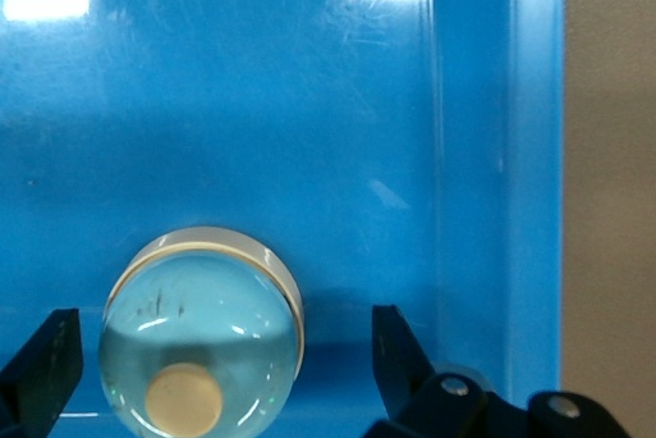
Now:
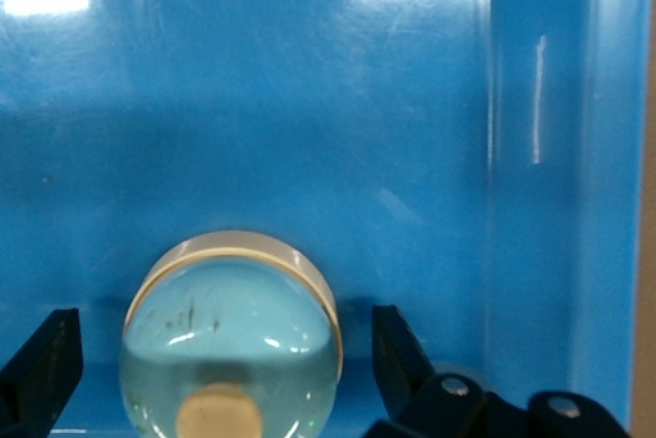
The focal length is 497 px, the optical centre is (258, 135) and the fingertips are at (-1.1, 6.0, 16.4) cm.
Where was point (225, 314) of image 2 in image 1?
[189, 302]
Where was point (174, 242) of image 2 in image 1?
[151, 238]
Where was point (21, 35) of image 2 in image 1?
[5, 50]
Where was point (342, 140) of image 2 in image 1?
[302, 142]
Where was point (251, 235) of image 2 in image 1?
[220, 230]
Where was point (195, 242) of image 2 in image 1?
[168, 238]
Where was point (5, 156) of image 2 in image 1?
out of view
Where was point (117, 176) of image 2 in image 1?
[96, 178]
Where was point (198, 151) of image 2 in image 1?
[171, 155]
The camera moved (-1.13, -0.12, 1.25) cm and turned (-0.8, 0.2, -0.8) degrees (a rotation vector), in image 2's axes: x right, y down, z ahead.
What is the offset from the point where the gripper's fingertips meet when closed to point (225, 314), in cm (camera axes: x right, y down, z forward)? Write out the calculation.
Match in image 1: (189, 302)
Lens distortion: small
Corrected for the turn = (189, 302) rotated by (0.8, -0.2, 0.8) degrees = (185, 293)
Parallax in x = 185 - 225 = -40 px
Pixels from centre = 185 - 258 = -73 px
Depth = (focal length · move right - pixels from centre · move ahead) / parallax = (497 · (-1.13) - (-73) · 1.25) / (-40) = (-561.61 - (-91.25)) / (-40) = -470.36 / (-40) = 11.8 cm
Right of the camera = (x - centre x) · depth / focal length = (225 - 258) · 11.8 / 497 = -0.8 cm
Down from the camera = (y - centre y) · depth / focal length = (314 - 135) · 11.8 / 497 = 4.2 cm
Offset = (right, down, depth) - fingertips = (-0.8, 4.2, 11.8) - (-1.1, 6.0, 16.4) = (0.3, -1.8, -4.6) cm
Would closing now pinch that exact spot? no
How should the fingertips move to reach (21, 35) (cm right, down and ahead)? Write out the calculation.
Match in image 1: (5, 50)
Lens distortion: small
Corrected for the turn = (5, 50) rotated by (0.8, -0.2, 0.8) degrees = (3, 39)
Parallax in x = 3 - 21 = -18 px
Pixels from centre = 3 - 258 = -255 px
Depth = (focal length · move right - pixels from centre · move ahead) / parallax = (497 · (-1.13) - (-255) · 1.25) / (-18) = (-561.61 - (-318.75)) / (-18) = -242.86 / (-18) = 13.5 cm
Right of the camera = (x - centre x) · depth / focal length = (21 - 258) · 13.5 / 497 = -6.4 cm
Down from the camera = (y - centre y) · depth / focal length = (35 - 135) · 13.5 / 497 = -2.7 cm
Offset = (right, down, depth) - fingertips = (-6.4, -2.7, 13.5) - (-1.1, 6.0, 16.4) = (-5.3, -8.7, -2.9) cm
Would closing now pinch that exact spot? no
